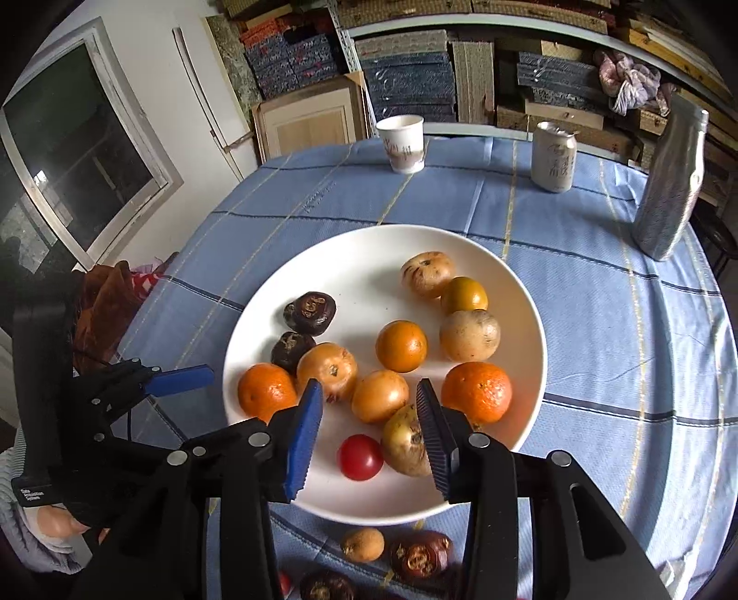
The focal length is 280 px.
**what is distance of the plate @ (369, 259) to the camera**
The z-distance from the camera to the plate @ (369, 259) is 28.2 cm.

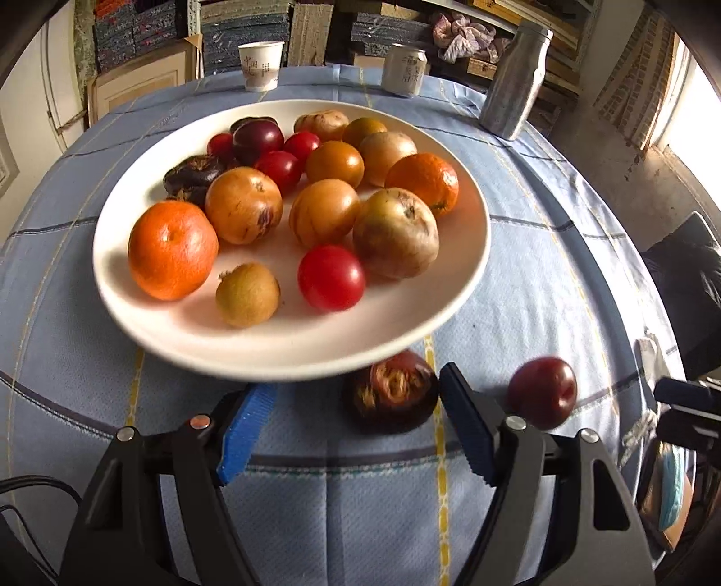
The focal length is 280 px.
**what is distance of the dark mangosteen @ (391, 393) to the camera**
The z-distance from the camera to the dark mangosteen @ (391, 393) is 10.6 cm.

